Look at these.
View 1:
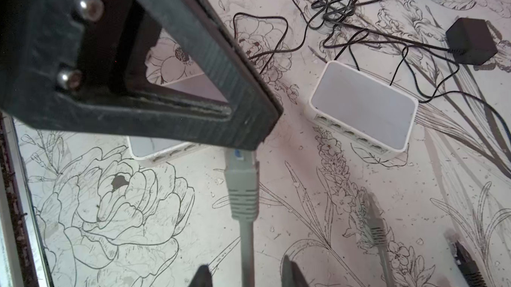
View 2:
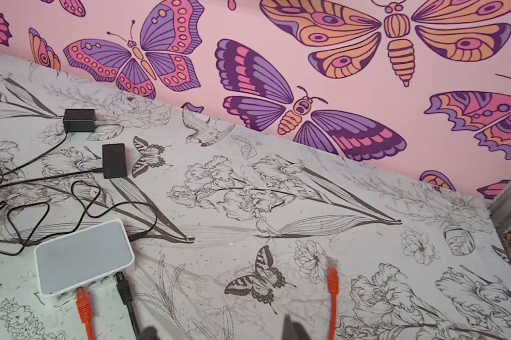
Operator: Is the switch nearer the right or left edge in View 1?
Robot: Right.
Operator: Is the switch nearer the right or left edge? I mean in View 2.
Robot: Left.
